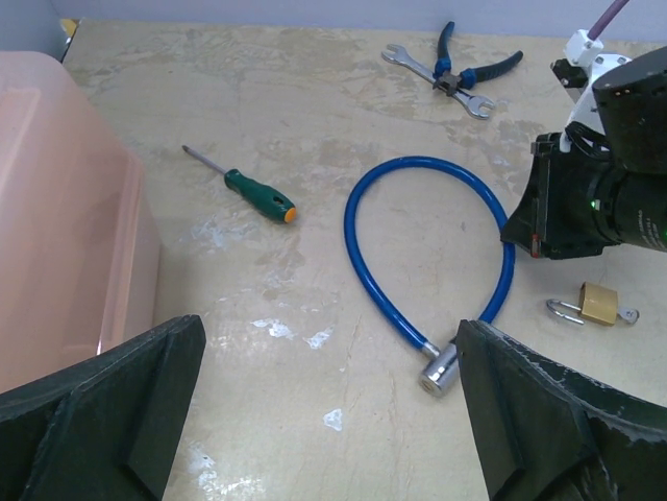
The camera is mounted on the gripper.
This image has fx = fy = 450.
### Depth-wise, which is further back, pixel (525, 90) or pixel (110, 144)?
Pixel (525, 90).

### Tell me the distance from the viewpoint to pixel (626, 69).
24.5 cm.

### From the camera, how far is pixel (502, 317)?
41.5 cm.

### Estimate how far from the lens pixel (294, 265) is.
43.9 cm.

### Taking depth into account, what's the distance between pixel (525, 90) and pixel (118, 151)?
49.6 cm.

### How far back from the lens is pixel (492, 109)?
55.6 cm.

### If I drew a straight line from pixel (626, 69) to pixel (492, 109), how long would it be?
32.2 cm.

### How far does the camera sit from pixel (118, 151)?
33.0 cm.

